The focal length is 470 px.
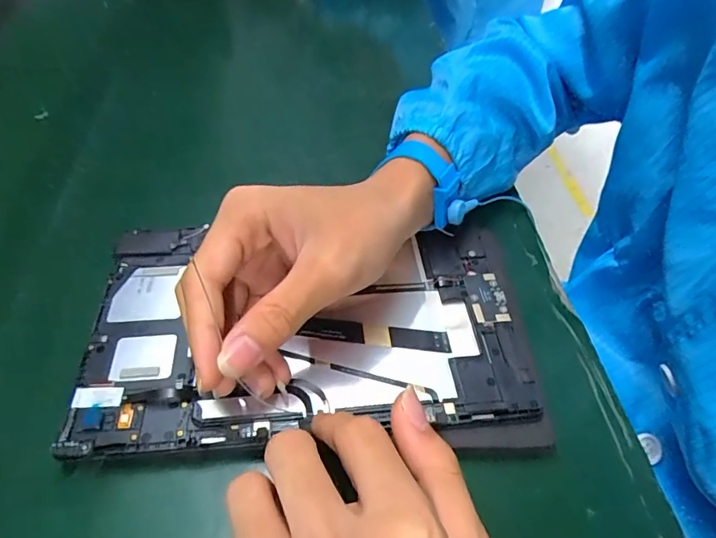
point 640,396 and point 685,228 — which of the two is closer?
point 685,228

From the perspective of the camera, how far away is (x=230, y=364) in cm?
20.9

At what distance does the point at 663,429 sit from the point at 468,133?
0.799 feet

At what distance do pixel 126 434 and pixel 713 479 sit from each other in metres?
0.290

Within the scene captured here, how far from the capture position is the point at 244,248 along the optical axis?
0.744 ft

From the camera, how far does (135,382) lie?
0.798 ft

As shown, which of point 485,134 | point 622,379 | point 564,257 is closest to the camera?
point 485,134

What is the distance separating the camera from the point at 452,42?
0.810 metres

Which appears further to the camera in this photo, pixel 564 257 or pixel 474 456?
pixel 564 257

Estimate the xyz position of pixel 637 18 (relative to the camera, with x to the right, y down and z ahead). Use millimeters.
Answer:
(174, -156, 290)

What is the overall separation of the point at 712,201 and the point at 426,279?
15.8cm

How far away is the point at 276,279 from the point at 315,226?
0.153 ft

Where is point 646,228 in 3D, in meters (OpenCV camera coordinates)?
(0.196, -0.027, 0.316)

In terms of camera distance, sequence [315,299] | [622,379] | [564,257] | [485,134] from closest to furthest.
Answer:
[315,299]
[485,134]
[622,379]
[564,257]

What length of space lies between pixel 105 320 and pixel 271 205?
0.414ft

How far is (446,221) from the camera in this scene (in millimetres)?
302

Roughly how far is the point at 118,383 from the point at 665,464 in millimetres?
348

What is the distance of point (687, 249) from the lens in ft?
0.854

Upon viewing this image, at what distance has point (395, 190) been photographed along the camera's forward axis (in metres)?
0.266

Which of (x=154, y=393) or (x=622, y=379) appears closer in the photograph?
(x=154, y=393)

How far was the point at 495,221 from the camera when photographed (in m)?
0.346

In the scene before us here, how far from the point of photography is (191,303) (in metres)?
0.212

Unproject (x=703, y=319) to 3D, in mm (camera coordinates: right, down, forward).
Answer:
(175, 26, 237)
